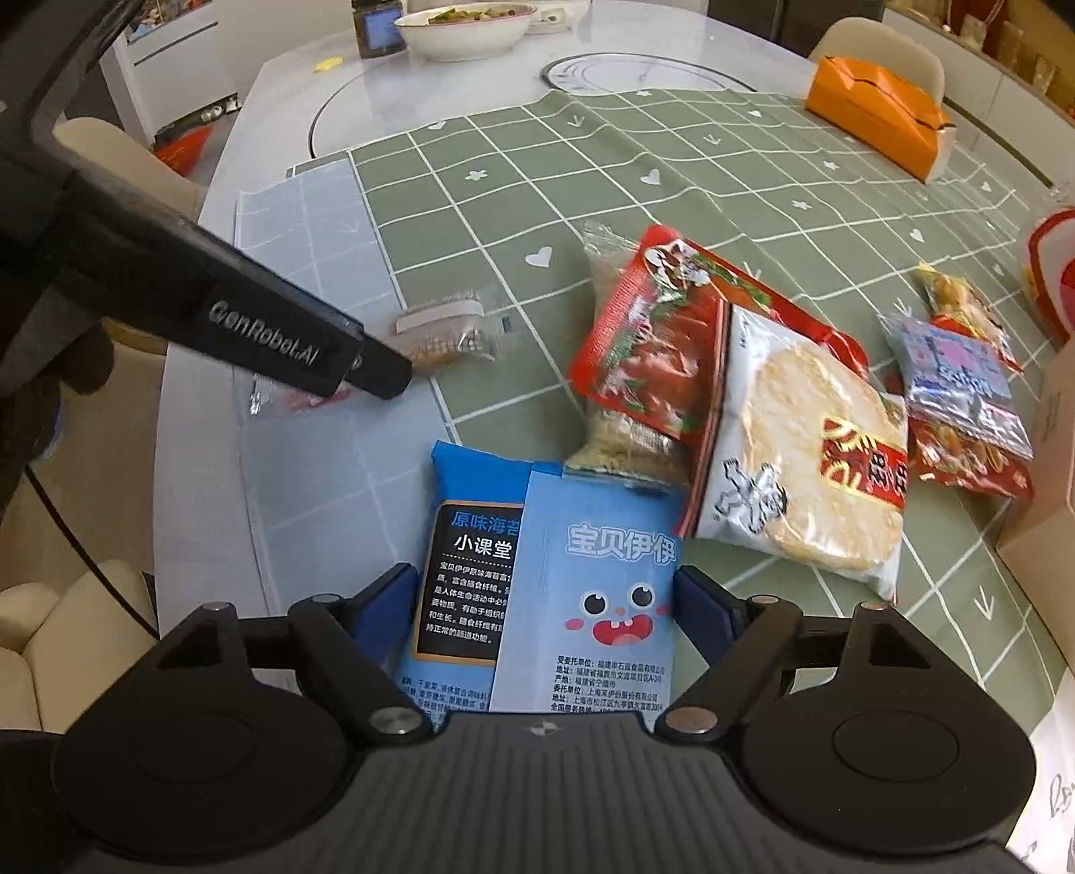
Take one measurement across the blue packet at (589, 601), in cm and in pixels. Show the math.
Actual size: about 4.3 cm
Endpoints: (512, 591), (671, 613)
Size in pixels = sqrt((671 - 512)^2 + (613 - 591)^2) = 161 px
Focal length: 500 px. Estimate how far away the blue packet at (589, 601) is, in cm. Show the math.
Distance = focal length * actual size / size in pixels = 500 * 4.3 / 161 = 13.4 cm
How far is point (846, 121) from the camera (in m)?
0.36
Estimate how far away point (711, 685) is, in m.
0.06
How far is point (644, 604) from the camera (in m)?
0.13
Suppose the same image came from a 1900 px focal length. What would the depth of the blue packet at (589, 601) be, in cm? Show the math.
Distance = focal length * actual size / size in pixels = 1900 * 4.3 / 161 = 50.7 cm
